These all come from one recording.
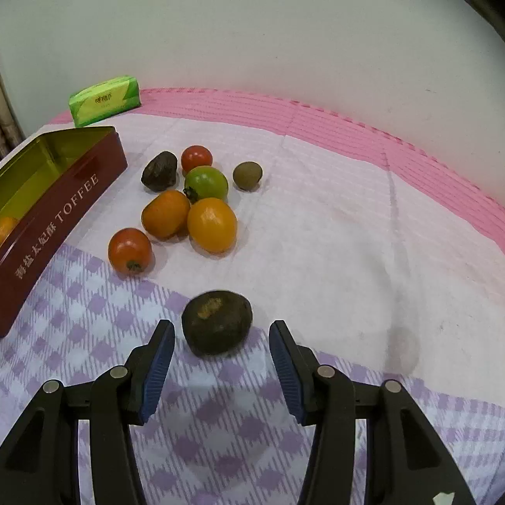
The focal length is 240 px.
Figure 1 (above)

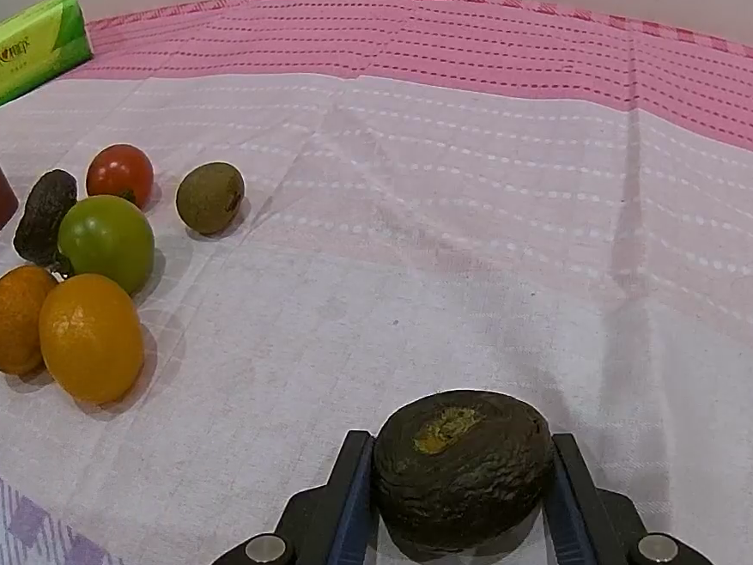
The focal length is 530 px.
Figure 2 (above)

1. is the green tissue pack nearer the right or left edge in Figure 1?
left
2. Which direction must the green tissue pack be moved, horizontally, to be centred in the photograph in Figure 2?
right
